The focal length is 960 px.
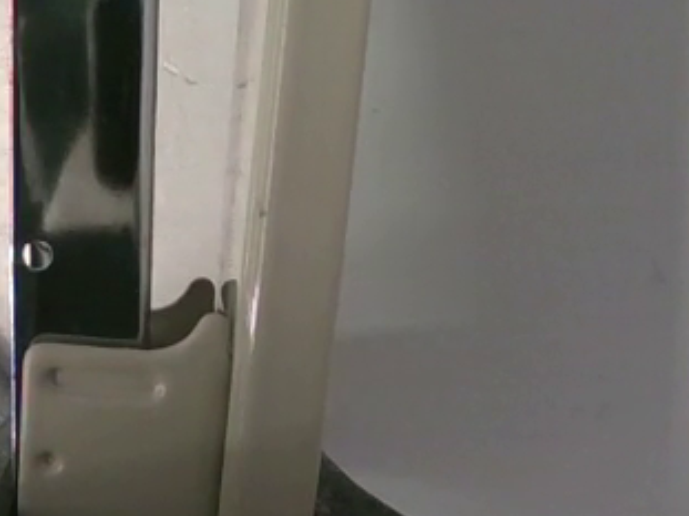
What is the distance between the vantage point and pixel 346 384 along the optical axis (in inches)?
5.76

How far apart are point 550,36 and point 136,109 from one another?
0.185ft

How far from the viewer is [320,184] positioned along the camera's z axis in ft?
0.296

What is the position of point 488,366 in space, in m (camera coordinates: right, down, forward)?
(0.020, 0.016, 0.141)

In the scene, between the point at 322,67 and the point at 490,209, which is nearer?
the point at 322,67

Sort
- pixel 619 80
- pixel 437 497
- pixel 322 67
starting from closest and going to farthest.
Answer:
pixel 322 67
pixel 619 80
pixel 437 497

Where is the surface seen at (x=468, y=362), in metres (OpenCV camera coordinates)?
(0.017, 0.015, 0.142)

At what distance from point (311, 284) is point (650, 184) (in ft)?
0.189

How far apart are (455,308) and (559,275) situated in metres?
0.014

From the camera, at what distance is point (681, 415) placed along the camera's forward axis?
0.139 meters

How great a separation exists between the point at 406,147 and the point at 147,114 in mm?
46

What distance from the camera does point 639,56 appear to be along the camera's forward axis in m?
0.125

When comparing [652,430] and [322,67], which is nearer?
[322,67]

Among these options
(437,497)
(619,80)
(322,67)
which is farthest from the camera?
(437,497)

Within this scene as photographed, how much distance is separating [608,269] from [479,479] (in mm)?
37

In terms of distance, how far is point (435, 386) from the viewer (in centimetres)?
14.4

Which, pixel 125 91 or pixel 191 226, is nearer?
pixel 125 91

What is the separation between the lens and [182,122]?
13.7cm

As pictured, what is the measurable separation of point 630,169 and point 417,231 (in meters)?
0.028

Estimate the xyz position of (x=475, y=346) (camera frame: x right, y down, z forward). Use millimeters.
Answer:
(18, 13, 141)

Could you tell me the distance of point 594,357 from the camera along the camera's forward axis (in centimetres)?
13.8

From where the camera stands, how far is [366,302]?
14.1 cm

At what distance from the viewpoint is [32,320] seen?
0.308 feet
